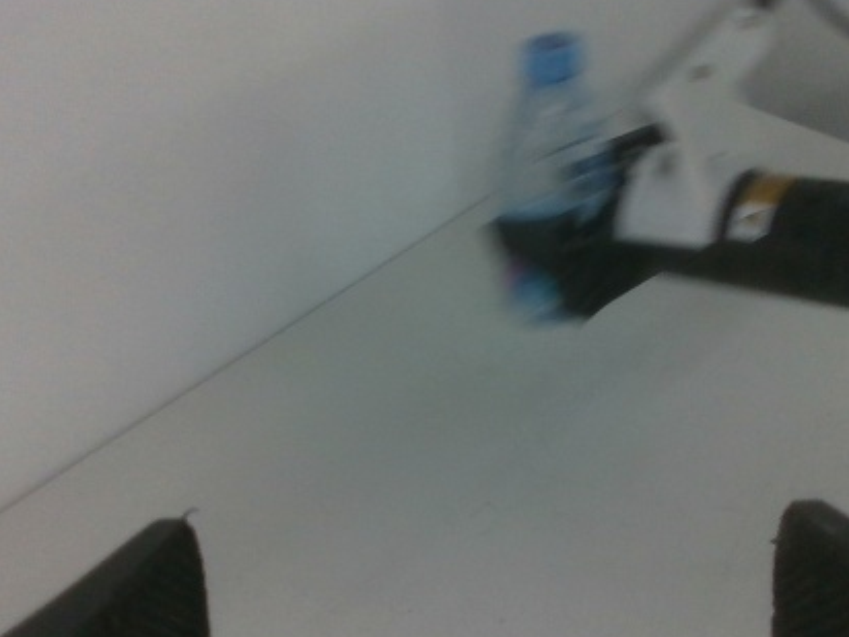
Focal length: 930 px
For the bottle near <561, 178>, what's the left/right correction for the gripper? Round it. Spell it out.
Five centimetres to the right
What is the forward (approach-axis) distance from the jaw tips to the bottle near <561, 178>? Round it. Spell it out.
Thirty-five centimetres
